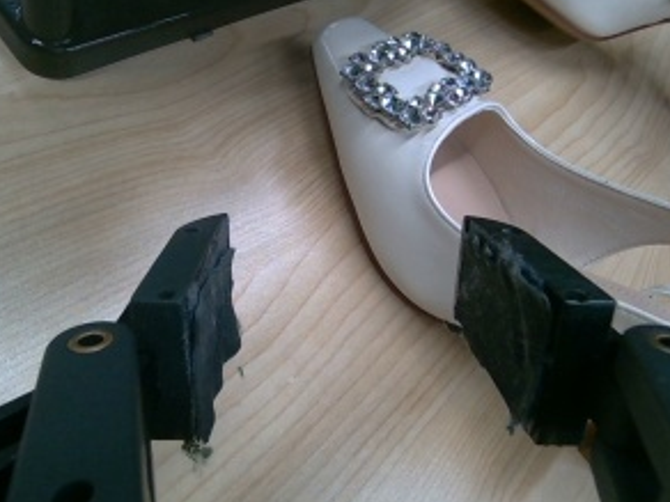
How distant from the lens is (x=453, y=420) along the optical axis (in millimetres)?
186

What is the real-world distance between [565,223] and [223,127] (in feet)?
0.457

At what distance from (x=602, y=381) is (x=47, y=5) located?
17.5cm

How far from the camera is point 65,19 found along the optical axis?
0.152 metres

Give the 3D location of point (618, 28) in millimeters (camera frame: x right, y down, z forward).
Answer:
(163, -129, 298)

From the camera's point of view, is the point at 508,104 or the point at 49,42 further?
the point at 508,104

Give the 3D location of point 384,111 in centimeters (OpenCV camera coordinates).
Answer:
(1.7, -4.9, 17.6)

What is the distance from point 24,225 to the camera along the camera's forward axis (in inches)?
5.59

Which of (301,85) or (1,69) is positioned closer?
(1,69)

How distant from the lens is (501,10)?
12.65 inches

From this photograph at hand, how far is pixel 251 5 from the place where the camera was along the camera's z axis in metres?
0.212

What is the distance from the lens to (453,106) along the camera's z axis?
0.595ft

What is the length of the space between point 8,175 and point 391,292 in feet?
0.454

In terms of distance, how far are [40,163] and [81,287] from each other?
0.044 metres

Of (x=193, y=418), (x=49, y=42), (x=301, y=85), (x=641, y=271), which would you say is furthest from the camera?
(x=641, y=271)

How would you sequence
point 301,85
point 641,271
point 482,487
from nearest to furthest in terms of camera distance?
1. point 482,487
2. point 301,85
3. point 641,271

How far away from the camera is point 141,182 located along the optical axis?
0.165 m

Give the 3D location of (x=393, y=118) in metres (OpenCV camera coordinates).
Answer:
(0.020, -0.047, 0.176)

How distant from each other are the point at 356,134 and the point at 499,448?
0.129 metres

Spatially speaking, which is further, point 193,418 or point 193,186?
point 193,186

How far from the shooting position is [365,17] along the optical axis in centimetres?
25.6

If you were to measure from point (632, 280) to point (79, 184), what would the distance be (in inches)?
10.46

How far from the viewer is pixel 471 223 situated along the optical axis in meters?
0.102
